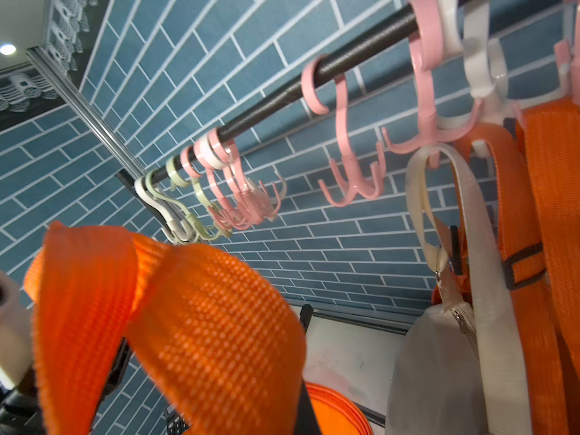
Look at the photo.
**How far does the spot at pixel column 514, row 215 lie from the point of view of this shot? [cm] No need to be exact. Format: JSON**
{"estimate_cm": 20}

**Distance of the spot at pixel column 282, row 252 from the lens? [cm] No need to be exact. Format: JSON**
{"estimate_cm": 72}

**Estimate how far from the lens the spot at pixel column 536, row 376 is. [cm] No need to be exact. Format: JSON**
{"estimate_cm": 23}

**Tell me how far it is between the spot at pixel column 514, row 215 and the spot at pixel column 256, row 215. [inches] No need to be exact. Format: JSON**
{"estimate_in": 9}

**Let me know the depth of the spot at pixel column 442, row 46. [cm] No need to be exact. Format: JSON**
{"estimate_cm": 15}

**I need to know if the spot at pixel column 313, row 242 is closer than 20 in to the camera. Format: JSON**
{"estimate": false}

